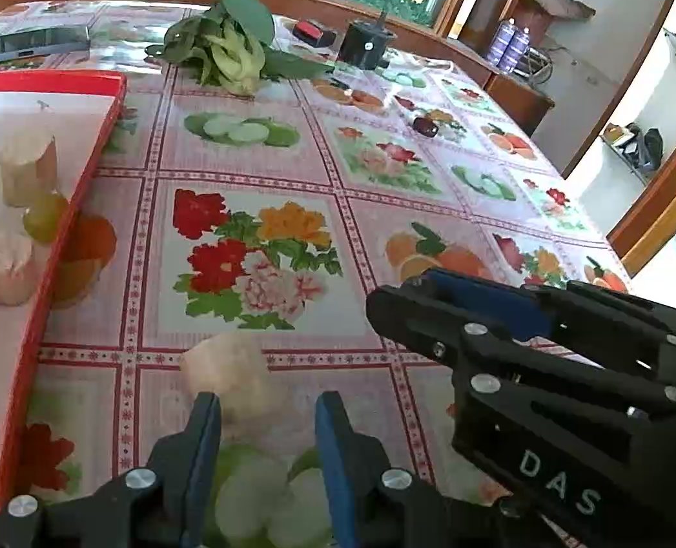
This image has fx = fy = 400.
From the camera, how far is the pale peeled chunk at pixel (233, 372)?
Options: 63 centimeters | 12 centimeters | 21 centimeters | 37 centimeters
12 centimeters
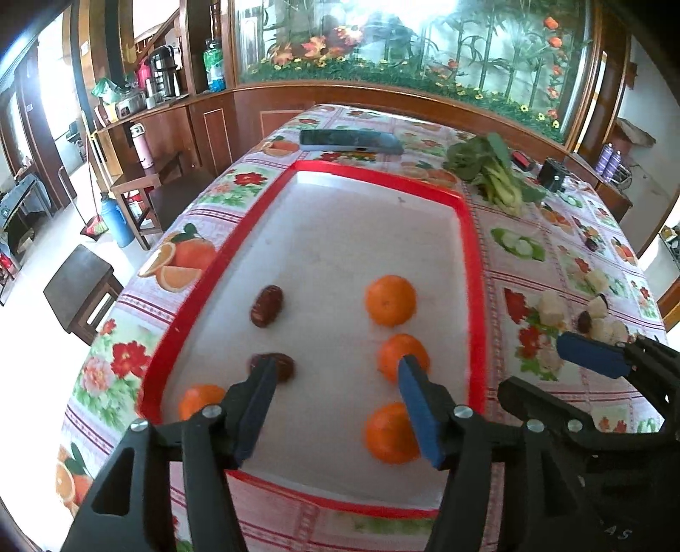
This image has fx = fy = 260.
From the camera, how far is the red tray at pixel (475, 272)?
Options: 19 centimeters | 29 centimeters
19 centimeters
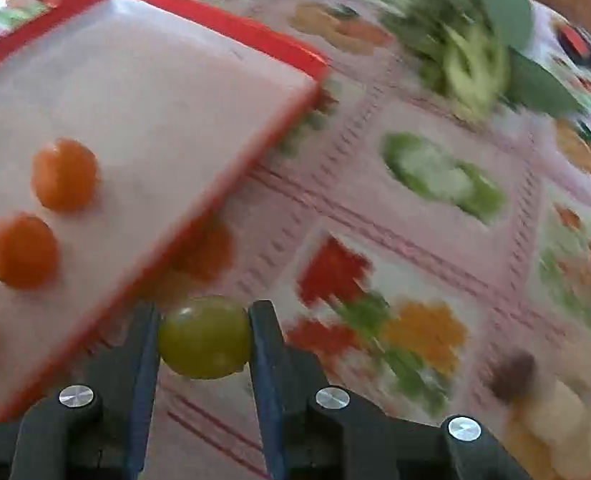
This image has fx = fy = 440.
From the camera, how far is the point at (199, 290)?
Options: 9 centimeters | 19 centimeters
19 centimeters
